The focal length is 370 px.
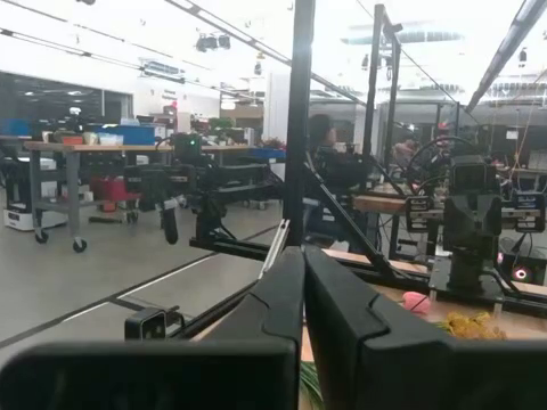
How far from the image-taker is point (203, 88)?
17.895 feet

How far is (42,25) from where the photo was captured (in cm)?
466.4

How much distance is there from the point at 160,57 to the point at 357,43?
2.750 metres

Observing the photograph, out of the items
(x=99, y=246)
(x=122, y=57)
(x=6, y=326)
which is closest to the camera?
(x=6, y=326)

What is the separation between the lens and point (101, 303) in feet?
7.846

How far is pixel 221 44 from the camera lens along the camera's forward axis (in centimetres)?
518.4

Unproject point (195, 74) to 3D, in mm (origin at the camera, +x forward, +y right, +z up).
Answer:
(5386, -1142, 1910)

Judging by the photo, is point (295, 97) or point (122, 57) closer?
point (295, 97)

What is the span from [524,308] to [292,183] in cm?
48.9

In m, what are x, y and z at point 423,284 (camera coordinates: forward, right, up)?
(0.718, 0.291, -0.154)

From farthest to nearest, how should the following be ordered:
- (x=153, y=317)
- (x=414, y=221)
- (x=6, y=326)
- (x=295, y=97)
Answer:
(x=6, y=326) > (x=295, y=97) > (x=414, y=221) > (x=153, y=317)

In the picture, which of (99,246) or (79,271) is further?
(99,246)

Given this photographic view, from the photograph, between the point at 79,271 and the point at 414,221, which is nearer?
the point at 414,221

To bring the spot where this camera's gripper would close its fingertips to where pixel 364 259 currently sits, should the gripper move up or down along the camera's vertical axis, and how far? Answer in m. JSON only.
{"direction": "down", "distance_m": 0.106}

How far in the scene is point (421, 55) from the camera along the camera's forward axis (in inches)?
169.64

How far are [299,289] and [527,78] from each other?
5349mm

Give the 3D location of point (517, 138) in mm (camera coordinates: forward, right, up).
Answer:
(4422, 2942, 803)

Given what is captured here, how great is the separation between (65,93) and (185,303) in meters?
4.068

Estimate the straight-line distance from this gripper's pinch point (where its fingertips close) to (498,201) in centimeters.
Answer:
50.6

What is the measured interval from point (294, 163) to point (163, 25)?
5.169 metres

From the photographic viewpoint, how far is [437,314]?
63.1 cm

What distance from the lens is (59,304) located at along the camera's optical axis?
2.333m

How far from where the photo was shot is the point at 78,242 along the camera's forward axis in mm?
3365

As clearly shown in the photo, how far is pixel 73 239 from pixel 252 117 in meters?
2.778

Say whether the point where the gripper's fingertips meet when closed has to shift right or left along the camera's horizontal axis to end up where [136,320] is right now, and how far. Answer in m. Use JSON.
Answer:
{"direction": "left", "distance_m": 0.176}

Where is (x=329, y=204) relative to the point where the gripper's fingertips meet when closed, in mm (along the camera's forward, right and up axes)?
(674, 109, 19)

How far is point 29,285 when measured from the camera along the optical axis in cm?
258.9
